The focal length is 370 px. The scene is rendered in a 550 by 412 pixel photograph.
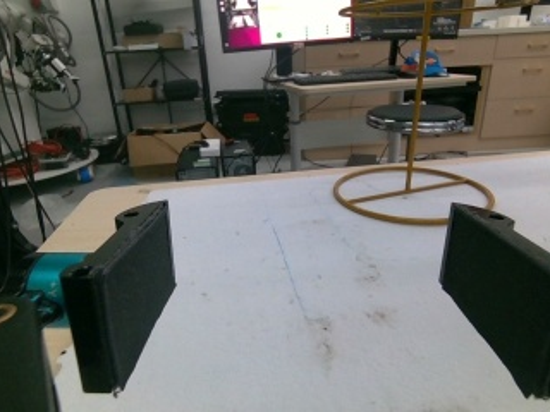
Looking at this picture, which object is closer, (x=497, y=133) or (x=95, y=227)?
(x=95, y=227)

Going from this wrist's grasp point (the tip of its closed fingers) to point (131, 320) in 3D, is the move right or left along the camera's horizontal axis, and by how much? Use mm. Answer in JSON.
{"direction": "left", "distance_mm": 39}

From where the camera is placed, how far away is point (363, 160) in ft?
8.539

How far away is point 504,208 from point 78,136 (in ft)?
10.055

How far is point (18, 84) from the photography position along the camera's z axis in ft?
7.299

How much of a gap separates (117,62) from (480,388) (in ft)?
11.163

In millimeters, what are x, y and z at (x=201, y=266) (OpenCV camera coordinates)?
(-55, 46, 280)

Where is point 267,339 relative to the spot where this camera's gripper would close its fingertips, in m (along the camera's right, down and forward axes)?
(-0.014, 0.068, 0.095)

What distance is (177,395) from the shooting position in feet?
0.577

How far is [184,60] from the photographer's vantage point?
10.032 ft

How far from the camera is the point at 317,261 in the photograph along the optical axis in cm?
27.9

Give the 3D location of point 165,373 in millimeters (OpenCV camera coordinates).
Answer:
(-56, 85, 188)

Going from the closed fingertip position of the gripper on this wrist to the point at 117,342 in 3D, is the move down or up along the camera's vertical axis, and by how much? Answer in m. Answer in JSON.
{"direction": "down", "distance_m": 0.020}

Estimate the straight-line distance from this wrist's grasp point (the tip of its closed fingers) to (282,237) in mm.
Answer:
204

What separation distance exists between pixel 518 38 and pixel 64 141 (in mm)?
3291

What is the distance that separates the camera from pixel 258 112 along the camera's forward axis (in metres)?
2.711

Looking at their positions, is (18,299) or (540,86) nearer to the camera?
(18,299)

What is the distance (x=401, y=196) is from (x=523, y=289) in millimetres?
325

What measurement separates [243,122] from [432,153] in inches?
56.45

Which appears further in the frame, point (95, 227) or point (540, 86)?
point (540, 86)

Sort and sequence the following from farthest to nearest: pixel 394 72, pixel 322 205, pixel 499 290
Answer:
pixel 394 72 > pixel 322 205 > pixel 499 290

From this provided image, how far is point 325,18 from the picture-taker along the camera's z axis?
1.672 metres

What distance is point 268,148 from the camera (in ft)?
9.230

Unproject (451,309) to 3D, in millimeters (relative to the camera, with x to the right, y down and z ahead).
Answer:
(105, 62, 223)

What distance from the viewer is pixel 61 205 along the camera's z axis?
2129 mm

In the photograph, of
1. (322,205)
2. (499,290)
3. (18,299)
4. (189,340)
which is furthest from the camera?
(322,205)

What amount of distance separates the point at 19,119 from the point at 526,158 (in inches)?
111.46
